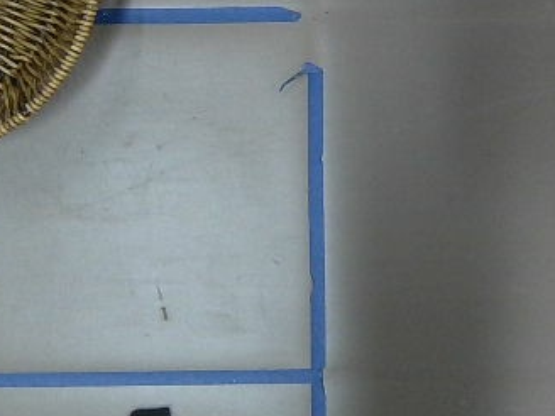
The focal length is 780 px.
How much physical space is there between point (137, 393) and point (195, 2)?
10.30 inches

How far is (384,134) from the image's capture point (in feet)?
1.65

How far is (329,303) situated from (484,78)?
17.9 centimetres

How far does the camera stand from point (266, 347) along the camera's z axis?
53.0 centimetres

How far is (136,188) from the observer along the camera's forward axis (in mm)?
518

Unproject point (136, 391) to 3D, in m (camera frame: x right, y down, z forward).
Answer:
(-0.094, 0.123, 0.541)

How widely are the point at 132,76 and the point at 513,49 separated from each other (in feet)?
0.80

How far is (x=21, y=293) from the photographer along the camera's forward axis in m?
0.53

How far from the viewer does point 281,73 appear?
500mm

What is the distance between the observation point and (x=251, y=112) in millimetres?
505

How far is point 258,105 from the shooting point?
19.86 inches

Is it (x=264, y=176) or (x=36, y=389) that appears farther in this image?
(x=36, y=389)

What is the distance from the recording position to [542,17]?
0.48m

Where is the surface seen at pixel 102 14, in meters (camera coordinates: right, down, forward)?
(-0.110, -0.123, 0.501)

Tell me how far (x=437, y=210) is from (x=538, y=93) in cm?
9.9

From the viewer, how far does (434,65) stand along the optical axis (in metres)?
0.49

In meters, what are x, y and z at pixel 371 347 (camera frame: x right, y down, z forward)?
(0.063, 0.093, 0.525)

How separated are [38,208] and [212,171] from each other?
0.12 meters

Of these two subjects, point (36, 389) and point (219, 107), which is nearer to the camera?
point (219, 107)

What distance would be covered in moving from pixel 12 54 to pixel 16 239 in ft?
0.39
